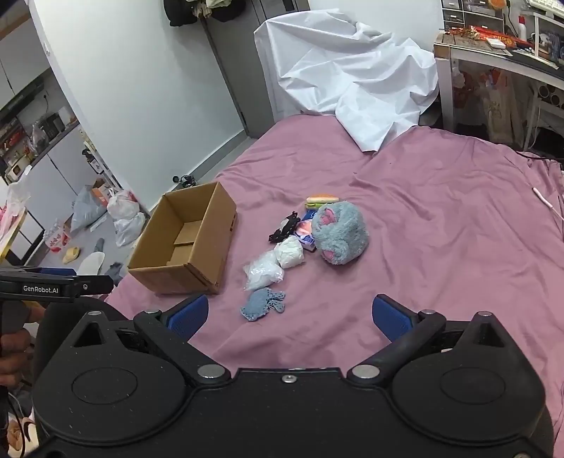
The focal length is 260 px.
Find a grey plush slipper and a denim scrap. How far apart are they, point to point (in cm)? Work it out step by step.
Grey plush slipper: pixel (340, 232), depth ≈ 36.0 cm
Denim scrap: pixel (263, 303), depth ≈ 37.4 cm
Difference in the image plane ≈ 15.0 cm
Depth difference = 37.4 − 36.0 = 1.4 cm
Straight-line distance = √(difference in the image plane² + depth difference²) = √(15.0² + 1.4²) = 15.1 cm
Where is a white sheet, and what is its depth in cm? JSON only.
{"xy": [353, 81], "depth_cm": 71.7}
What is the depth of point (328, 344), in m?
0.316
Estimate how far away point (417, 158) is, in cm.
50.2
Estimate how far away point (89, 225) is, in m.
1.721
